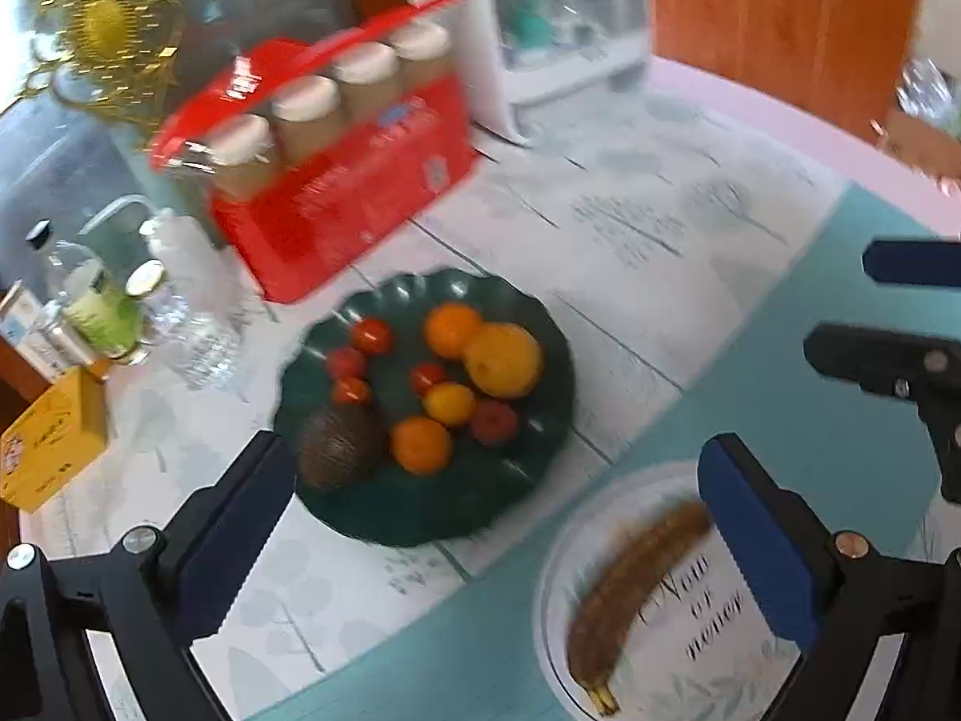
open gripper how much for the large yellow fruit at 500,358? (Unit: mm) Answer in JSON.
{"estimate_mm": 56}
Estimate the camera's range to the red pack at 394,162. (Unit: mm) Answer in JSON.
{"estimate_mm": 460}
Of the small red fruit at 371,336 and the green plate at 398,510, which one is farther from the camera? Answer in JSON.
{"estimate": "small red fruit"}
